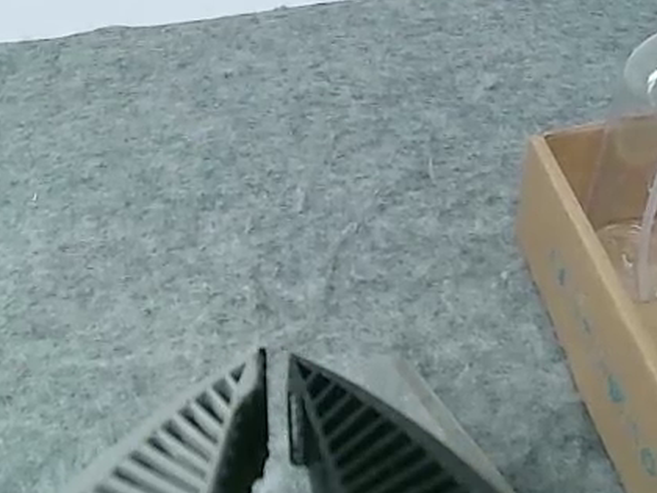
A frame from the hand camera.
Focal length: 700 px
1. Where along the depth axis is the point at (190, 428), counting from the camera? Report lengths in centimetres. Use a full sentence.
The camera sees the point at (190, 428) at a depth of 10.5cm.
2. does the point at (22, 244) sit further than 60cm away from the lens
no
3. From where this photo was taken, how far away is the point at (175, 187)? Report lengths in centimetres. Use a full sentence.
The point at (175, 187) is at a depth of 40.4cm.
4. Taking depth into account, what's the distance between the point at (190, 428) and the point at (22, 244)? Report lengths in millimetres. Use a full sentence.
In the real scene, the point at (190, 428) and the point at (22, 244) are separated by 315mm, point to point.
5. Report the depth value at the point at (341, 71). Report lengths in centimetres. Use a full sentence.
Seen from the camera, the point at (341, 71) lies at a depth of 46.7cm.
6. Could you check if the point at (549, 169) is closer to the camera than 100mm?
no
